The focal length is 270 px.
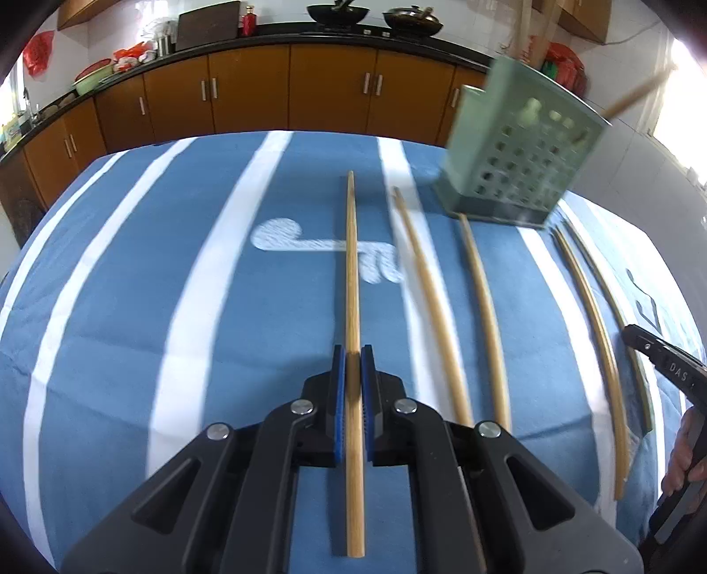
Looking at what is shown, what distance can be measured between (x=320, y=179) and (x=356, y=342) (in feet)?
0.519

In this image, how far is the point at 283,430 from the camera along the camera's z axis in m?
0.067

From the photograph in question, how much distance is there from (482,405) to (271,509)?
4.67 inches

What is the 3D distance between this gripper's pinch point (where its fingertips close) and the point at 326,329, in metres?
0.022

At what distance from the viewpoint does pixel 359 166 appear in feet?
0.817

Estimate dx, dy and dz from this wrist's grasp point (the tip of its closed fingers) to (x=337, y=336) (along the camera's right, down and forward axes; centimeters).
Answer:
(-0.8, -1.0, 0.9)

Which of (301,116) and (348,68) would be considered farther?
(301,116)

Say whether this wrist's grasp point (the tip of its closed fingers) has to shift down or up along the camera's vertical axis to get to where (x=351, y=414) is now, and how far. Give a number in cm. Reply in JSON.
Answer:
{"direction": "down", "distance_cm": 2.1}

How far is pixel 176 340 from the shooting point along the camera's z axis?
0.406 ft

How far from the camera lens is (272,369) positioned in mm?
124

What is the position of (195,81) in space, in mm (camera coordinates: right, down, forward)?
(-726, -961, 819)

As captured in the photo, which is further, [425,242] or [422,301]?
[425,242]

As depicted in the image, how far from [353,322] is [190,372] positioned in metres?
0.089

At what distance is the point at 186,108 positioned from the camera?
0.922 meters

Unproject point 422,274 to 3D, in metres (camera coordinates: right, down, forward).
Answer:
(0.044, -0.009, 0.169)

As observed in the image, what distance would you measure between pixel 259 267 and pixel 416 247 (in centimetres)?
10.5

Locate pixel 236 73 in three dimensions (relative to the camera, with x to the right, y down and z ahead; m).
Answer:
(-0.521, -0.961, 0.849)

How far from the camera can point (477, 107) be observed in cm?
15.2

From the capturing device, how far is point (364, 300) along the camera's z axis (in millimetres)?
154

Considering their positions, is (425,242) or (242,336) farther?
(425,242)

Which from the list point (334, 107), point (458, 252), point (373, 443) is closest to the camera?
point (373, 443)

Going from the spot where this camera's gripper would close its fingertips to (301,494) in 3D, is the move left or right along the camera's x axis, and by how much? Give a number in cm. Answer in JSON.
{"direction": "left", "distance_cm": 2.2}

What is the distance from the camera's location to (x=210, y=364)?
120mm

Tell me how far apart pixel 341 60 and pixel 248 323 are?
125.2cm

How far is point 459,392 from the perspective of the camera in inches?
4.88

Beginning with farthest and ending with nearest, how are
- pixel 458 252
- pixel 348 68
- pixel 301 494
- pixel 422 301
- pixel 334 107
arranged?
pixel 334 107 → pixel 348 68 → pixel 458 252 → pixel 422 301 → pixel 301 494

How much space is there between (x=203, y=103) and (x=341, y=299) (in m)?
1.374
